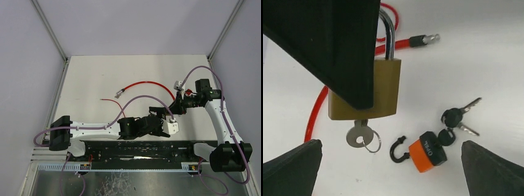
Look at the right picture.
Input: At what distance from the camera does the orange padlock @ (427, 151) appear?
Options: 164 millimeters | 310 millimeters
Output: 310 millimeters
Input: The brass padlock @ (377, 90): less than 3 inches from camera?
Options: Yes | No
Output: No
